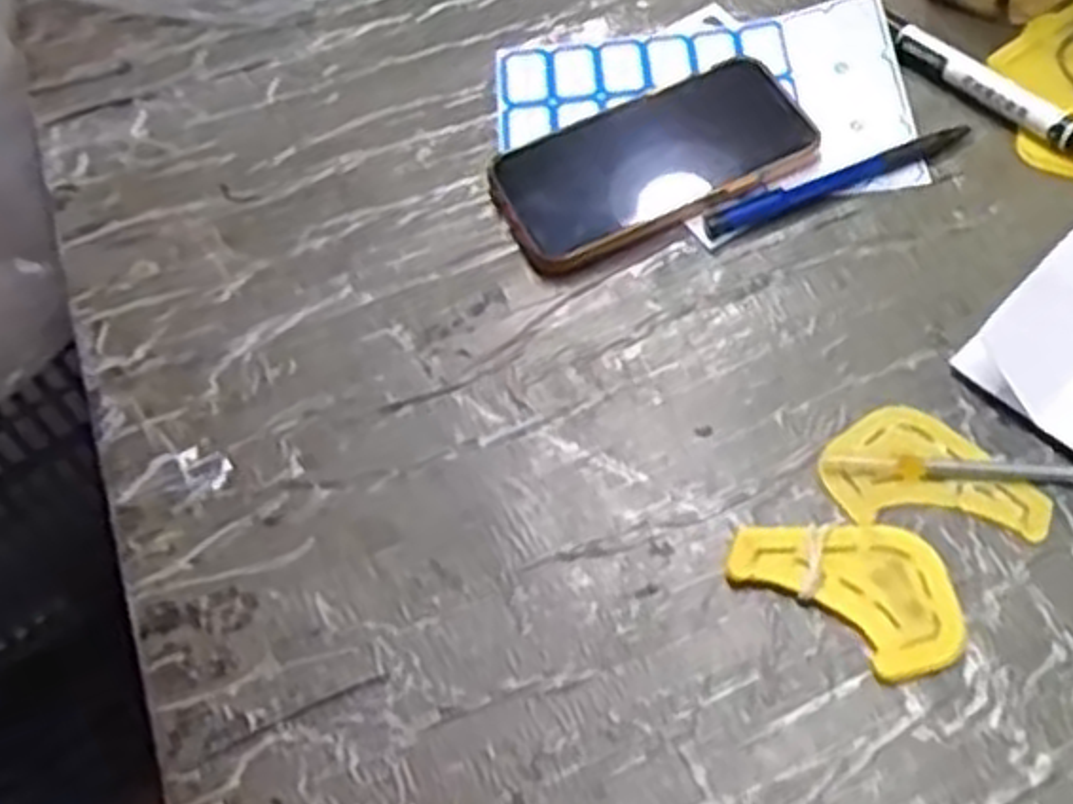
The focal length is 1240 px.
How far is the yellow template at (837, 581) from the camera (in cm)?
45.7
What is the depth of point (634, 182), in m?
0.58
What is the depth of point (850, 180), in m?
0.57
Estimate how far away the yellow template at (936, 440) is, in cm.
48.9
